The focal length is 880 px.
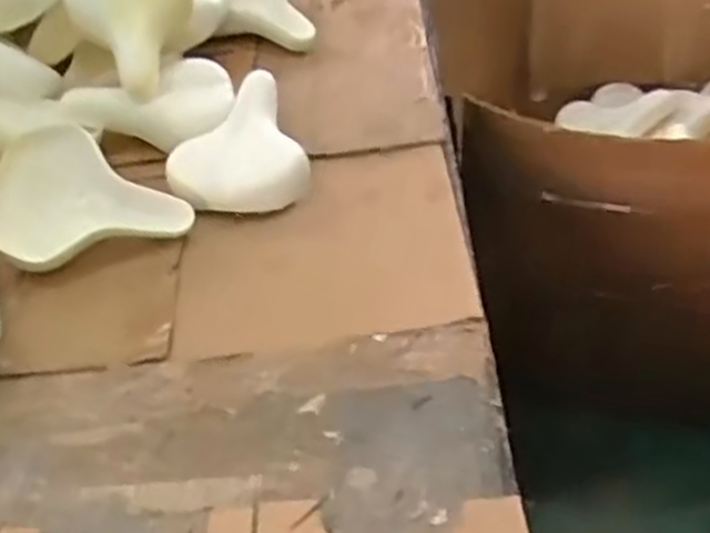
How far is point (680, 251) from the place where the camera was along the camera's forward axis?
142.2 centimetres

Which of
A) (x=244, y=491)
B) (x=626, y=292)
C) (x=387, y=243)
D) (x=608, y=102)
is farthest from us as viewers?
(x=608, y=102)

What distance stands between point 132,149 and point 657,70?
1.321 meters

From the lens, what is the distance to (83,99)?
133.4 cm

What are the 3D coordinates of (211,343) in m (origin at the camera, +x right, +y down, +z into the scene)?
(-0.167, 0.090, 1.015)

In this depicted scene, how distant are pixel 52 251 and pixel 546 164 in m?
0.765

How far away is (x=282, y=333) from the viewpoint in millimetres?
1019

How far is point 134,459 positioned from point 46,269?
35.7 cm

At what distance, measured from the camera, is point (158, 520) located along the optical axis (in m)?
0.813

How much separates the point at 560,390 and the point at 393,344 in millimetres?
793

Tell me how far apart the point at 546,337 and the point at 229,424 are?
2.922ft

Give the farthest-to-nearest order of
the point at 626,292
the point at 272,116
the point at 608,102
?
the point at 608,102
the point at 626,292
the point at 272,116

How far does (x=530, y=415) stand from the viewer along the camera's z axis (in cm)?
168.4

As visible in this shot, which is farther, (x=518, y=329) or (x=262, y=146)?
(x=518, y=329)

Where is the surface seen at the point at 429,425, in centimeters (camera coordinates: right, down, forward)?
(7.4, 15.8, 87.7)

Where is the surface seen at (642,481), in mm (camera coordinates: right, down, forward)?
(531, 396, 1643)

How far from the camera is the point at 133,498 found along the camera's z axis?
84.0 cm

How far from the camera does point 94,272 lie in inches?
44.18

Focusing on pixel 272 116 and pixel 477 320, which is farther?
pixel 272 116

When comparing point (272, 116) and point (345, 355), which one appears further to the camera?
point (272, 116)

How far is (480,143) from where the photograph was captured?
1479 millimetres

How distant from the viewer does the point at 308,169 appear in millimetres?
1217

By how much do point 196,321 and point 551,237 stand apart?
710mm
